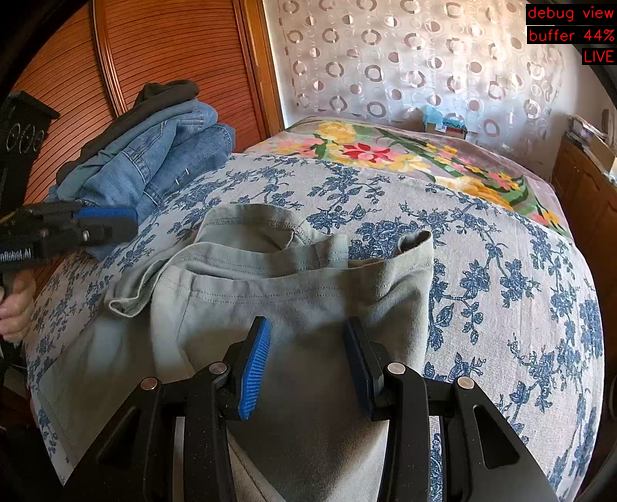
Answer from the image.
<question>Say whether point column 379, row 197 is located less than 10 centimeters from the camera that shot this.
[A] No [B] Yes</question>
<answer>A</answer>
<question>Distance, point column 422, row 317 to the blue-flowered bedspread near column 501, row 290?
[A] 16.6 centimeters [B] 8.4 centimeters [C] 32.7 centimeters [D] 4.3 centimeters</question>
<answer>B</answer>
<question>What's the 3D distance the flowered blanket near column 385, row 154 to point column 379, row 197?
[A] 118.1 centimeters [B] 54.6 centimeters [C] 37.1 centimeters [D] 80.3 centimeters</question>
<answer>D</answer>
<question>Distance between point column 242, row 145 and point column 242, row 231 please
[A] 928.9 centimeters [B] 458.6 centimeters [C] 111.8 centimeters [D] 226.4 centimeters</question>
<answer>C</answer>
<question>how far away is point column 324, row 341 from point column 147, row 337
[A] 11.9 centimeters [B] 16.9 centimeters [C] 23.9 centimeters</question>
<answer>A</answer>
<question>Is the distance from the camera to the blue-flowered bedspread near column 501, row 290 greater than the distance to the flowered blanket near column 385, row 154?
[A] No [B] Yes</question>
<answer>A</answer>
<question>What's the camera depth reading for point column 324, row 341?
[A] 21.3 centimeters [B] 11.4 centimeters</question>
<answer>B</answer>
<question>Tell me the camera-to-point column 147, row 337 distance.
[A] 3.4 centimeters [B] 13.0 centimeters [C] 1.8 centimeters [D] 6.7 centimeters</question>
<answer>B</answer>
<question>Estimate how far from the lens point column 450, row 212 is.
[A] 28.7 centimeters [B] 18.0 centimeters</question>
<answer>B</answer>
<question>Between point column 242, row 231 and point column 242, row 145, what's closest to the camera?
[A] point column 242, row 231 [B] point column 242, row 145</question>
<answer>A</answer>
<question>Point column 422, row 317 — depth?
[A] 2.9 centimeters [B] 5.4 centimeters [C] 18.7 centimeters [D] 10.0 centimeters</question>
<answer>D</answer>
